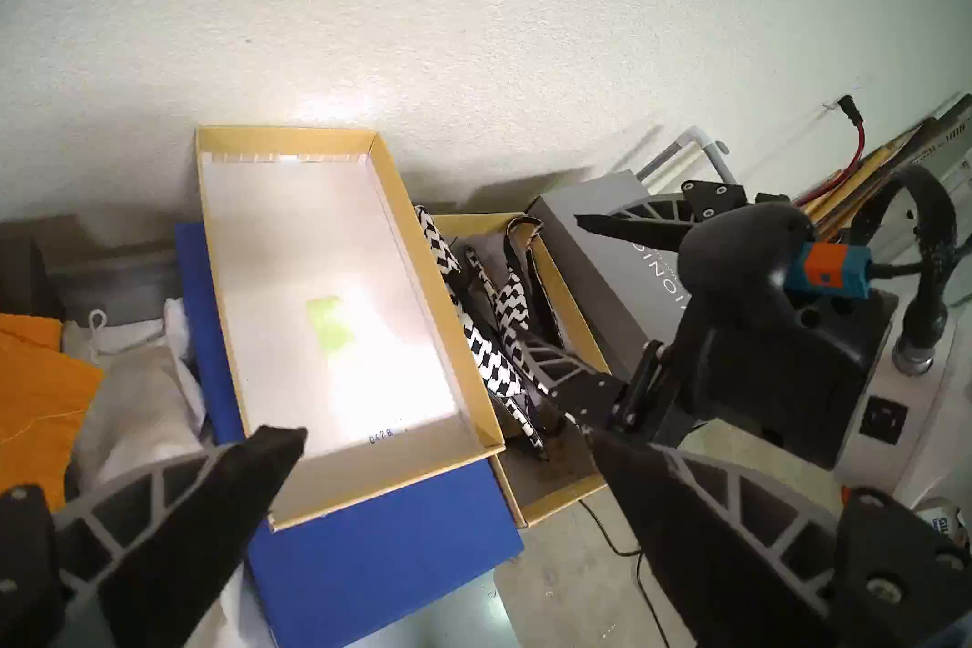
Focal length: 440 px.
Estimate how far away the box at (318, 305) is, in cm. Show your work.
Actual size ≈ 15.7 cm
Endpoints: (223, 333), (438, 272)
Size in pixels = √((438 - 223)² + (333 - 272)²) = 223 px
Distance from the camera = focal length · actual size / size in pixels = 440 · 15.7 / 223 = 31.0 cm
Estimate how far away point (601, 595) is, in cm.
137.3
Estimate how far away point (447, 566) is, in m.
0.271
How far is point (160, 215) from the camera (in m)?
0.367
